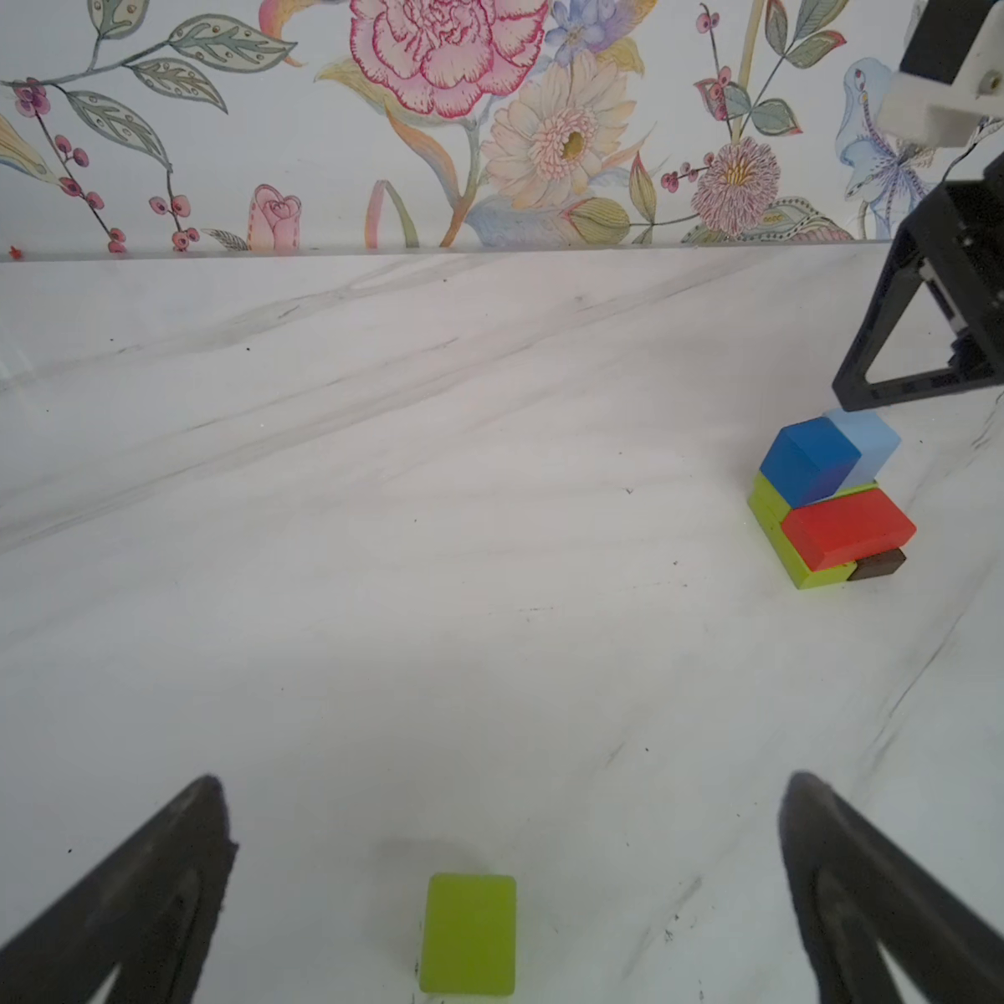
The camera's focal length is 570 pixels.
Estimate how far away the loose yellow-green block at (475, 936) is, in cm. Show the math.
Real span ≈ 3.0 cm
Opposite edges: (423, 936), (516, 937)
Span in pixels = √((516 - 423)² + (937 - 936)²) = 93 px
Distance = focal length × real span / span in pixels = 570 × 3.0 / 93 = 18.4 cm
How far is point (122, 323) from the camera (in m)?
0.427
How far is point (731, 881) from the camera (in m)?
0.222
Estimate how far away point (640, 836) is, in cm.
23.0
